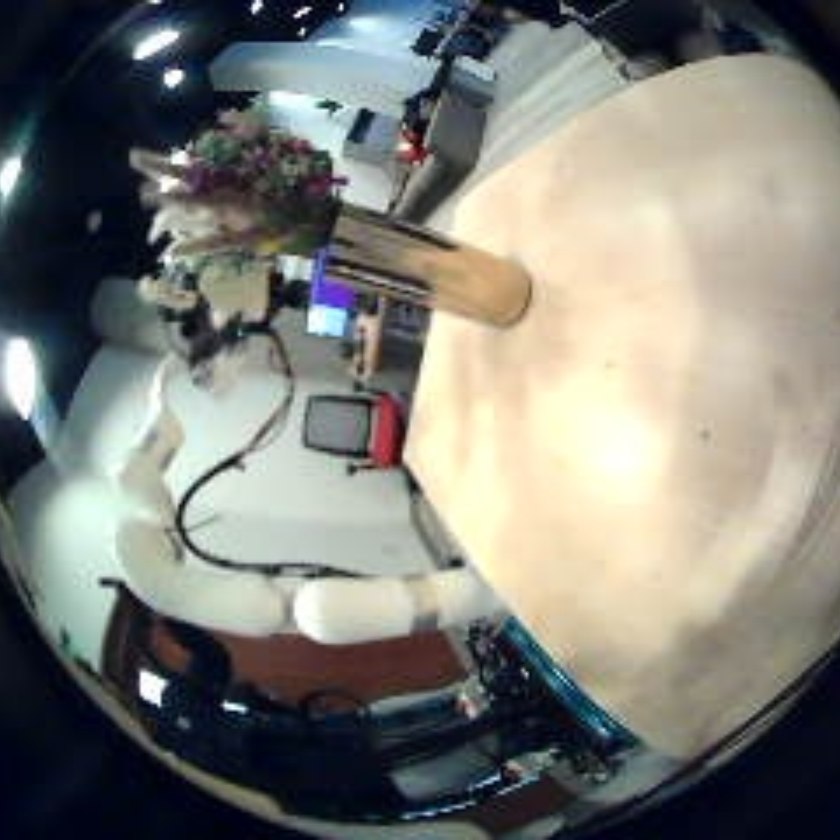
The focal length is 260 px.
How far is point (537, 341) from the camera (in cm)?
34.7
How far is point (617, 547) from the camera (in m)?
0.187
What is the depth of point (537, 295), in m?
0.359
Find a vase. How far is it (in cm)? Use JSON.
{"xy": [383, 253], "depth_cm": 28.1}
